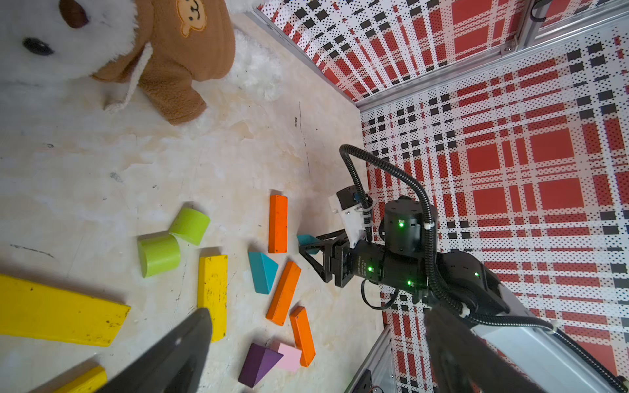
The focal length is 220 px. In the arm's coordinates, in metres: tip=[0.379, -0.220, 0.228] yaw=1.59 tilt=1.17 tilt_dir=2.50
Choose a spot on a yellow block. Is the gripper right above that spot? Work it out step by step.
Yellow block: at (66, 318)
Spot straight below the gripper: (133, 298)
Gap right in the picture: about -0.042 m
Gap up in the picture: about -0.009 m
Picture right, in the arm's axes = (cos(yaw), sin(yaw)) = (cos(1.59), sin(1.59)) = (-0.019, 1.000)
Picture up, in the arm's axes = (-sin(yaw), cos(yaw)) = (-1.000, -0.019)
Move = gap right * picture right + gap up * picture up = -0.042 * (-0.019, 1.000) + (-0.009) * (-1.000, -0.019) = (0.010, -0.042) m
Goal = tip + move = (0.379, -0.220) + (0.010, -0.042) = (0.389, -0.262) m
Distance to move = sqrt(0.010^2 + (-0.042)^2) = 0.043 m
Lined up (within 0.02 m)? 0.043 >= 0.02, so no
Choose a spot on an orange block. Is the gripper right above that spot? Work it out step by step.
Orange block: at (282, 298)
Spot straight below the gripper: (133, 298)
Gap right in the picture: about 0.194 m
Gap up in the picture: about -0.011 m
Picture right, in the arm's axes = (cos(yaw), sin(yaw)) = (cos(1.59), sin(1.59)) = (-0.019, 1.000)
Picture up, in the arm's axes = (-sin(yaw), cos(yaw)) = (-1.000, -0.019)
Move = gap right * picture right + gap up * picture up = 0.194 * (-0.019, 1.000) + (-0.011) * (-1.000, -0.019) = (0.007, 0.194) m
Goal = tip + move = (0.379, -0.220) + (0.007, 0.194) = (0.386, -0.026) m
Distance to move = sqrt(0.007^2 + 0.194^2) = 0.194 m
Lined up (within 0.02 m)? 0.194 >= 0.02, so no
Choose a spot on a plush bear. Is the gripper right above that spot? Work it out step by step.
Plush bear: at (154, 44)
Spot straight below the gripper: (133, 298)
Gap right in the picture: about -0.054 m (measured parallel to the ground, though from here the point appears right of the landing spot)
Gap up in the picture: about 0.191 m
Picture right, in the arm's axes = (cos(yaw), sin(yaw)) = (cos(1.59), sin(1.59)) = (-0.019, 1.000)
Picture up, in the arm's axes = (-sin(yaw), cos(yaw)) = (-1.000, -0.019)
Move = gap right * picture right + gap up * picture up = -0.054 * (-0.019, 1.000) + 0.191 * (-1.000, -0.019) = (-0.190, -0.058) m
Goal = tip + move = (0.379, -0.220) + (-0.190, -0.058) = (0.189, -0.278) m
Distance to move = sqrt((-0.190)^2 + (-0.058)^2) = 0.199 m
Lined up (within 0.02 m)? 0.199 >= 0.02, so no
